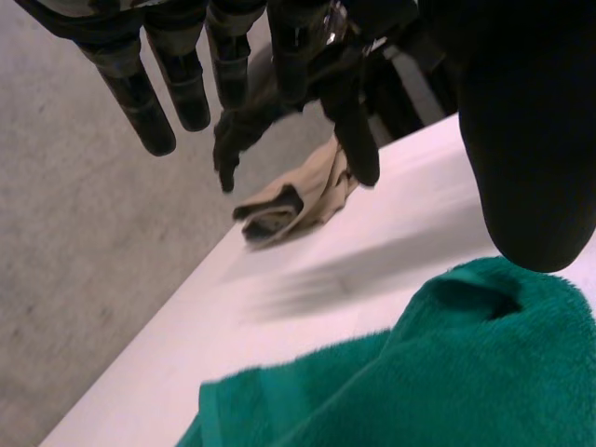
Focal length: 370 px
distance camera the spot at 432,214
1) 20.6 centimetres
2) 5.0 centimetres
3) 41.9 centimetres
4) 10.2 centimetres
3)
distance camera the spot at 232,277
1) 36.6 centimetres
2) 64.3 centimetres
2)
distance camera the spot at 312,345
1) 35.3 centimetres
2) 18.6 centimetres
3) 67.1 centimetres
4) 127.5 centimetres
1)
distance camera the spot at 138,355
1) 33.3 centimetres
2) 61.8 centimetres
2)
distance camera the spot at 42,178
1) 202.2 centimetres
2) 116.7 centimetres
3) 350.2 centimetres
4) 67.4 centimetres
4)
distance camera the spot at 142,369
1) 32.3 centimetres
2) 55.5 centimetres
2)
